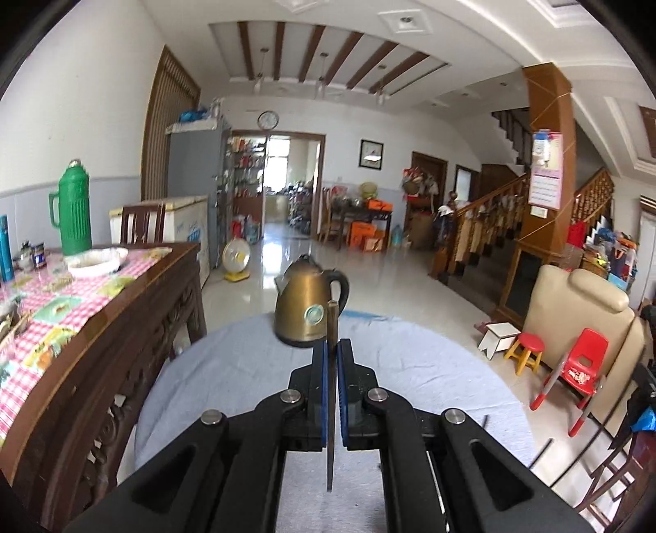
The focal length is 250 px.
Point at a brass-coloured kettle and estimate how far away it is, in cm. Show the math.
Position in the image: (304, 285)
Endpoints: (283, 342), (322, 269)
Apparent size = sqrt((322 - 283)^2 + (342 - 269)^2) = 83 px
Real size ≈ 21.7 cm
Distance from the camera = focal length * real size / apparent size = 250 * 21.7 / 83 = 65.4 cm
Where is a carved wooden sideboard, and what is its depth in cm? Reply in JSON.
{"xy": [140, 328], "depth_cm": 40.2}
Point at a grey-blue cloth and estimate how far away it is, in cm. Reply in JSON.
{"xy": [240, 363], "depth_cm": 54.7}
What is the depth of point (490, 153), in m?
4.182
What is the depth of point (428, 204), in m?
4.855
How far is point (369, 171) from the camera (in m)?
4.424
